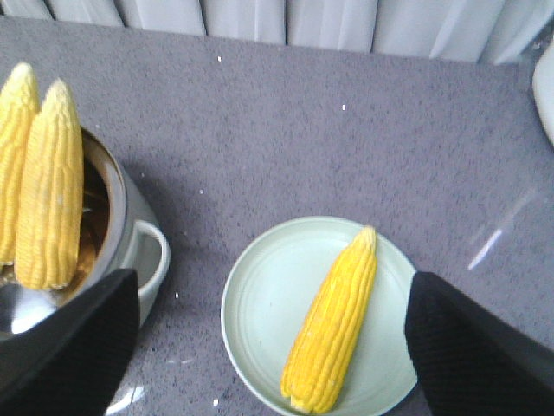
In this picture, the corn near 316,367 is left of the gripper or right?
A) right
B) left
A) right
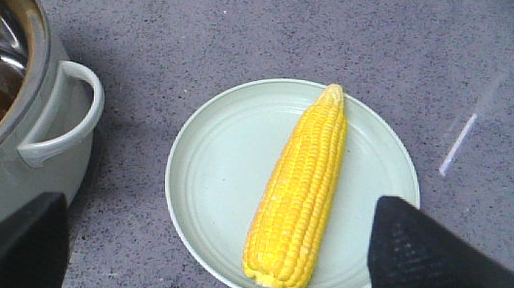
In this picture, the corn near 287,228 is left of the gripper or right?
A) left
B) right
B) right
